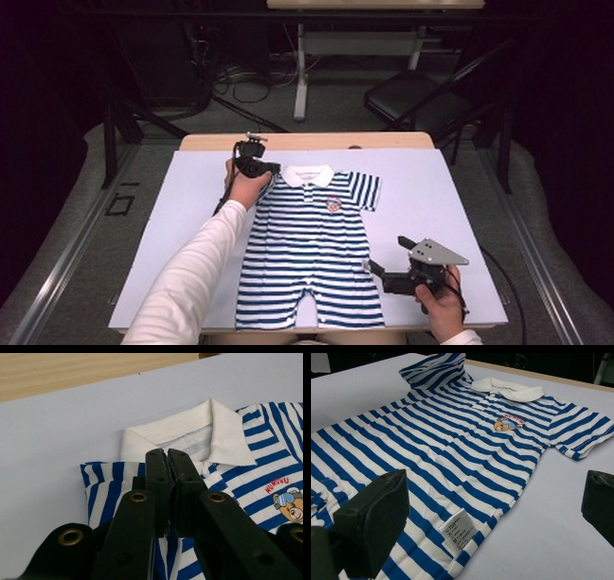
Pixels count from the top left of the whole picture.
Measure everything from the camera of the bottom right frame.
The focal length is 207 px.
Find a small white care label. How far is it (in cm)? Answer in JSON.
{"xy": [459, 533], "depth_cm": 15.4}
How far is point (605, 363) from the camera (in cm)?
134.9
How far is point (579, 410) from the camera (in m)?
0.314
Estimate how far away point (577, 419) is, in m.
0.295
